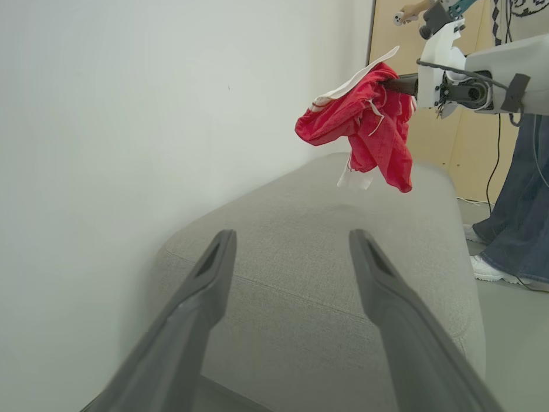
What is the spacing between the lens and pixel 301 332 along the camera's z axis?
15.46 inches

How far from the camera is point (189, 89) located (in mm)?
562

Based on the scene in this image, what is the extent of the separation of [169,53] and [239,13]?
222mm

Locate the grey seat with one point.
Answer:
[304,276]

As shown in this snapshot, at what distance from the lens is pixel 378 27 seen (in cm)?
144.0

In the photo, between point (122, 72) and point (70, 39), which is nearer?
point (70, 39)

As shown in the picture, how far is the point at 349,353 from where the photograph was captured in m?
0.365

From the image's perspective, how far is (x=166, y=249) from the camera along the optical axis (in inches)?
21.00

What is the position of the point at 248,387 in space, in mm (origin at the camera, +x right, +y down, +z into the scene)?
(-39, 270, 436)

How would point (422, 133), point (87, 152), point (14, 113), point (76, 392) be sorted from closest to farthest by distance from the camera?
point (14, 113) < point (87, 152) < point (76, 392) < point (422, 133)

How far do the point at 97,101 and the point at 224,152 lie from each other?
301 millimetres

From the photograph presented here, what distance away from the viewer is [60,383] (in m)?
0.479

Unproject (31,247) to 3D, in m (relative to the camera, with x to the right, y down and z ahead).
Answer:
(-0.329, 0.057, 0.404)

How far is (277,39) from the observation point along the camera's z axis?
763 mm

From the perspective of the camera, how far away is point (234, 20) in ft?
2.019

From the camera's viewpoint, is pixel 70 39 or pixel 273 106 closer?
pixel 70 39

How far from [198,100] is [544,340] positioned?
1035 mm

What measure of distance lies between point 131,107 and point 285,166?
1.844 feet
